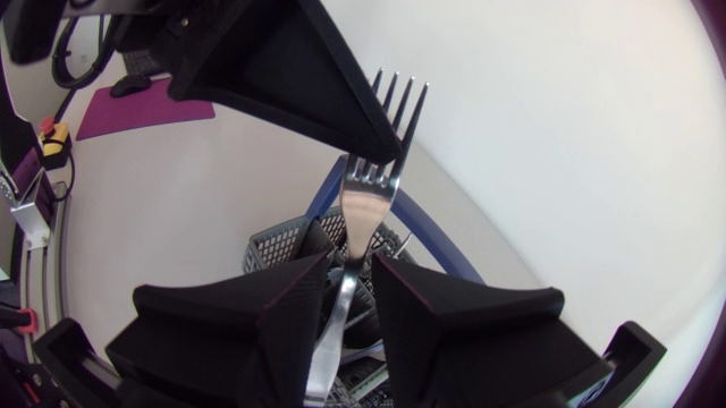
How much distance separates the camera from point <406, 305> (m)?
0.062
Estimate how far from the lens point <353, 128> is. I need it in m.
0.085
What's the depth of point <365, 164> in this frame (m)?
0.105
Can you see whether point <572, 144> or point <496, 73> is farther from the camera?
point <496, 73>
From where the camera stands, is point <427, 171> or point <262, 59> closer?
point <262, 59>
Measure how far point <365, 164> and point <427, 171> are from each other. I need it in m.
0.612
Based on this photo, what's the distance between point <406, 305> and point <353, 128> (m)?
0.057
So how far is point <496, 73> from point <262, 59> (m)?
0.691
